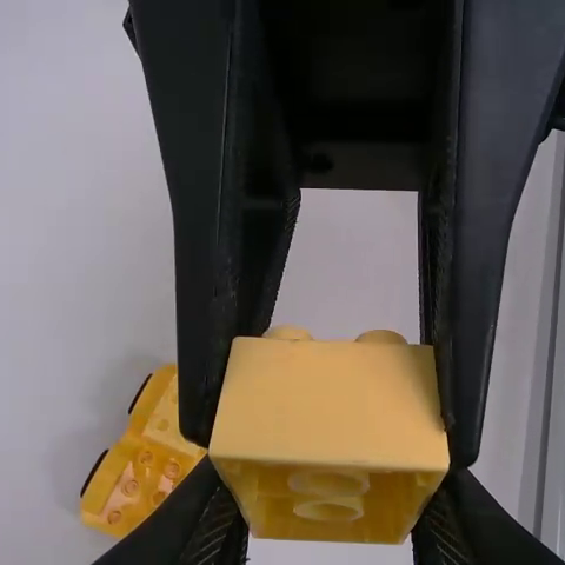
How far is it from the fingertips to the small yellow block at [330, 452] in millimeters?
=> Distance from the fingertips to the small yellow block at [330, 452]: 37 mm.
